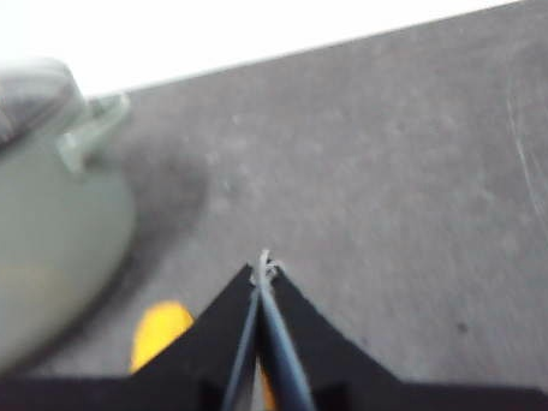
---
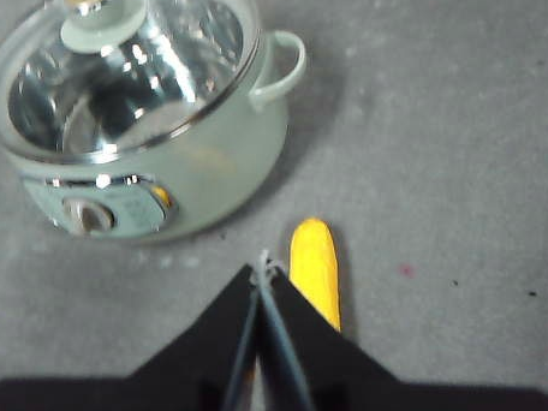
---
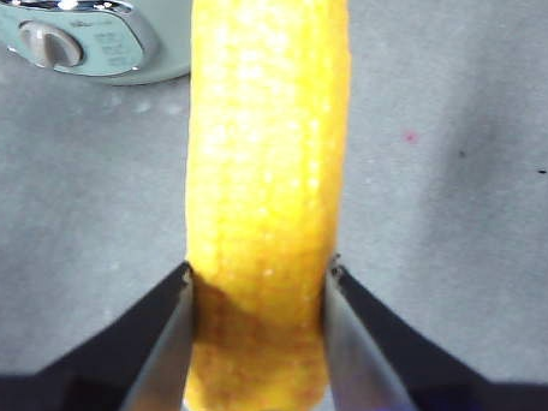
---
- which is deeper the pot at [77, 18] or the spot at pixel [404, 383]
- The pot at [77, 18] is further away.
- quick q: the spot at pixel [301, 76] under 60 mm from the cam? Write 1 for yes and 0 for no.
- 0
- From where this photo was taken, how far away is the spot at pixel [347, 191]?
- Roughly 379 mm.
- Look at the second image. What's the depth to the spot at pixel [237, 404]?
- 94 mm or so.
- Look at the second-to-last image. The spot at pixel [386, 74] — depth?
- Depth: 547 mm.
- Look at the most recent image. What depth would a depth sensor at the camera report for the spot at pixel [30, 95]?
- Looks like 425 mm.
